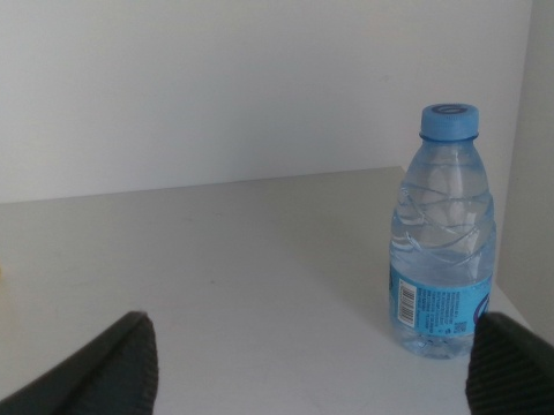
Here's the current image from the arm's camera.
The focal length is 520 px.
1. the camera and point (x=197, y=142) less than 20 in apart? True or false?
false
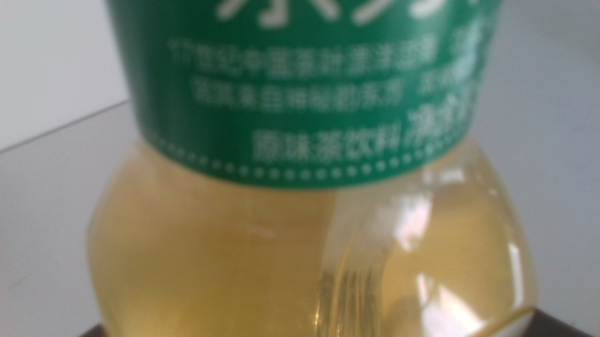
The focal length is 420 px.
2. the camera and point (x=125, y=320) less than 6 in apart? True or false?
true
